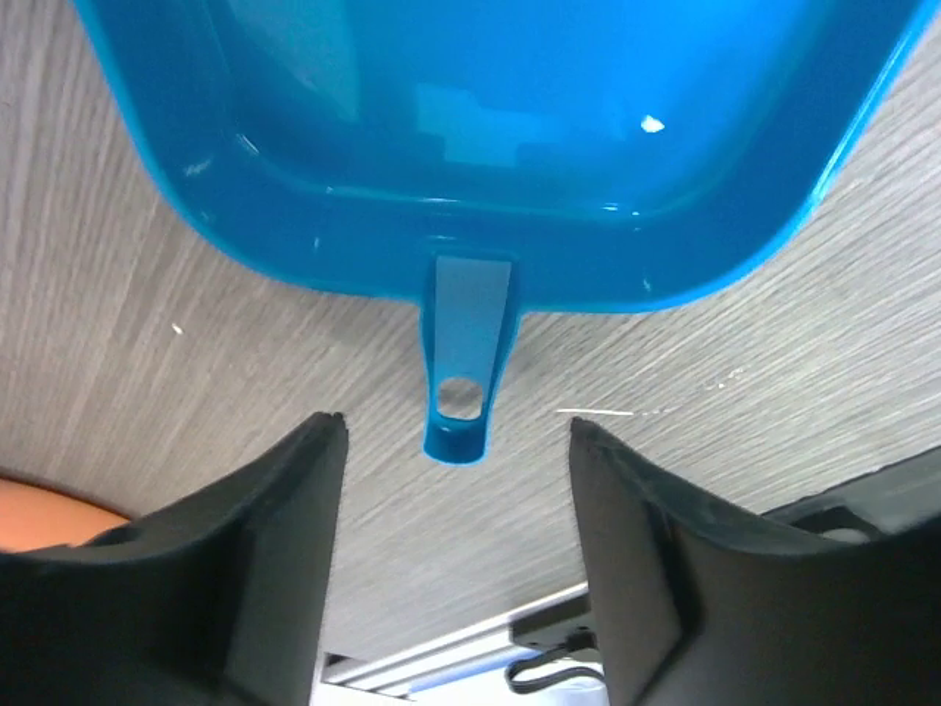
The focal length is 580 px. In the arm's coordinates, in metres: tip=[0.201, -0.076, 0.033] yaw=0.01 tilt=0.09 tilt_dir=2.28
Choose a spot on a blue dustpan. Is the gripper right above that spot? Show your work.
Blue dustpan: at (481, 162)
Spot straight below the gripper: (464, 360)
Offset right in the image ≈ 0.004 m
Offset up in the image ≈ 0.063 m
Image right, in the arm's axes = (cos(yaw), sin(yaw)) = (cos(0.01), sin(0.01)) = (1.000, 0.010)
Image up, in the arm's axes = (-sin(yaw), cos(yaw)) = (-0.010, 1.000)
Move = offset right × image right + offset up × image up = 0.004 × (1.000, 0.010) + 0.063 × (-0.010, 1.000) = (0.003, 0.063) m
Goal = tip + move = (0.201, -0.076) + (0.003, 0.063) = (0.204, -0.013) m
Distance to move = √(0.003² + 0.063²) = 0.063 m
Lined up (within 0.02 m)? 0.063 ≥ 0.02, so no
